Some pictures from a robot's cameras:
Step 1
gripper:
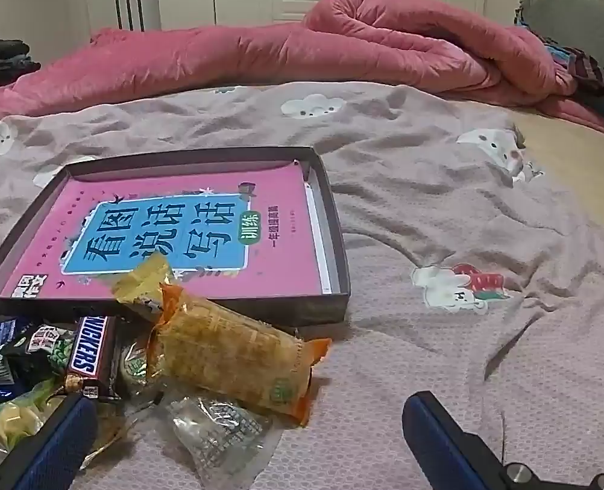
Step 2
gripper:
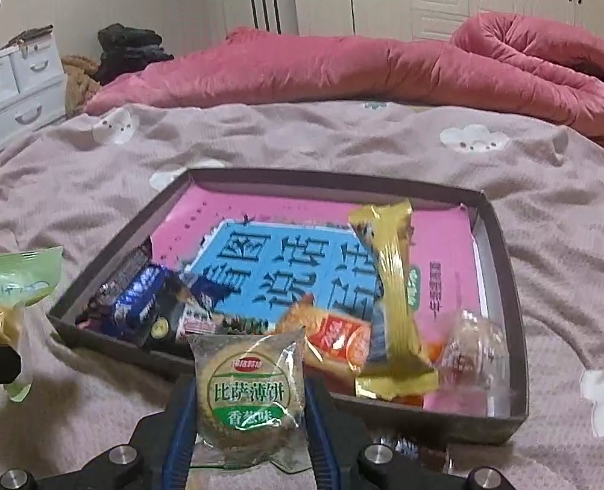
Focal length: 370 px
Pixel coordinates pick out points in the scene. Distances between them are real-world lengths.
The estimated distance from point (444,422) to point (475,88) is 67.7 cm.
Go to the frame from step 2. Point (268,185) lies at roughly 37.0 cm from the camera.
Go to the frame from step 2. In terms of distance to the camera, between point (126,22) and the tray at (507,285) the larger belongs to point (126,22).
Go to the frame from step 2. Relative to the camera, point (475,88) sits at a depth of 62.7 cm.
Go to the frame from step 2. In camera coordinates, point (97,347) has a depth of 20.2 cm.
